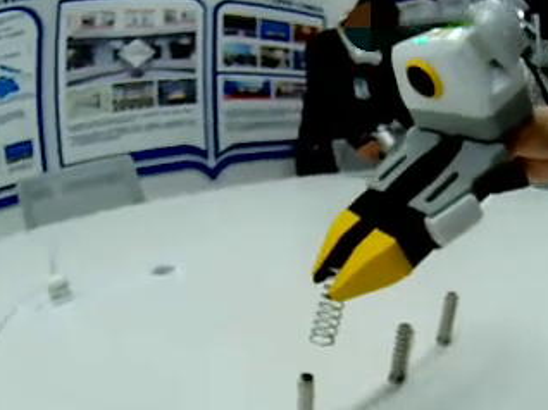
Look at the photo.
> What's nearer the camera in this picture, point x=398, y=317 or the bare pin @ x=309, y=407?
The bare pin @ x=309, y=407
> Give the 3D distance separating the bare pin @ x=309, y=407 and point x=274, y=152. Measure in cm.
257.1 centimeters
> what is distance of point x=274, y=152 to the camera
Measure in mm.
2738 millimeters
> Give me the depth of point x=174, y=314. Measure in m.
0.425 meters
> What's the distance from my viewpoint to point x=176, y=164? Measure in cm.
233.1 centimeters
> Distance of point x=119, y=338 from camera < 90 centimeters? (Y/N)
Y
